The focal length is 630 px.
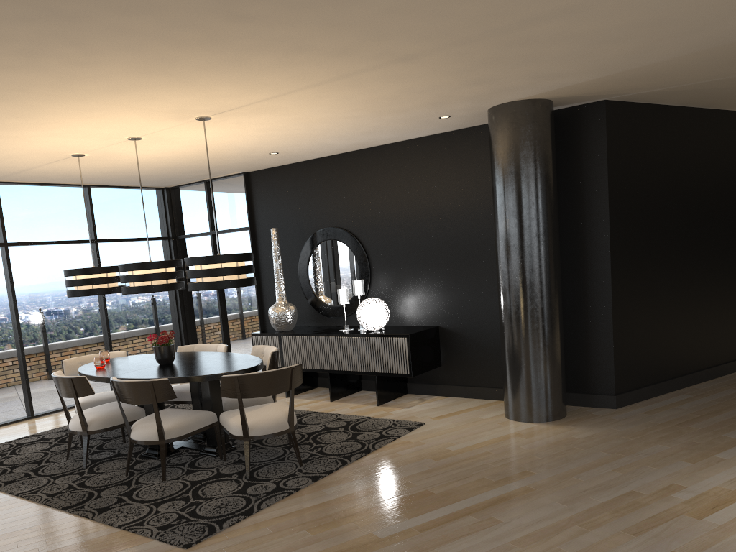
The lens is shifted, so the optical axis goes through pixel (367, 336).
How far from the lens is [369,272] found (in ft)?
23.5

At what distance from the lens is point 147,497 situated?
4.49 m

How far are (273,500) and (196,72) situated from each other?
2.73 m

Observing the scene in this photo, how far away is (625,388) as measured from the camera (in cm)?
588

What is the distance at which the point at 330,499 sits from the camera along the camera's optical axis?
13.8ft

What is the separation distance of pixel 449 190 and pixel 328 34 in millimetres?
3322

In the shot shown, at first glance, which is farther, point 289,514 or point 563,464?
point 563,464

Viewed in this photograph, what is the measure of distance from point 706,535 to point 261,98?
3.87 meters

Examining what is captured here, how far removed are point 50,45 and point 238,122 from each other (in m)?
2.13

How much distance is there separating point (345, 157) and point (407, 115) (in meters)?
1.79

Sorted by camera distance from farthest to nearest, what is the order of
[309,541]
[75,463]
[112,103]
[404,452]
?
[75,463]
[404,452]
[112,103]
[309,541]

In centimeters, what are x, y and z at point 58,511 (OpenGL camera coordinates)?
(-215, -121, -441)

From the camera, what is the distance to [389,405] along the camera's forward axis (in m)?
6.64

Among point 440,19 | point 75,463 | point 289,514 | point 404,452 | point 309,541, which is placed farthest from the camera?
point 75,463

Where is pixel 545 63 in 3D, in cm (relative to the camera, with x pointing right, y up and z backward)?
(117, 180, -419)

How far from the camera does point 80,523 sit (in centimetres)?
416

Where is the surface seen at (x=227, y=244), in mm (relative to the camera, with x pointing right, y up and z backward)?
(-1870, 1225, -8443)

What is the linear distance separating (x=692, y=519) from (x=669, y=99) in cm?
395

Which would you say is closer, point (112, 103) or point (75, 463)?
point (112, 103)

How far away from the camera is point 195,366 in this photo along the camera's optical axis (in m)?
5.38

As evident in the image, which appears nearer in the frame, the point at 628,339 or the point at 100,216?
the point at 628,339

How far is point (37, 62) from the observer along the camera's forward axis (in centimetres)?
336

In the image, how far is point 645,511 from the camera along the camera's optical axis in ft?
11.9
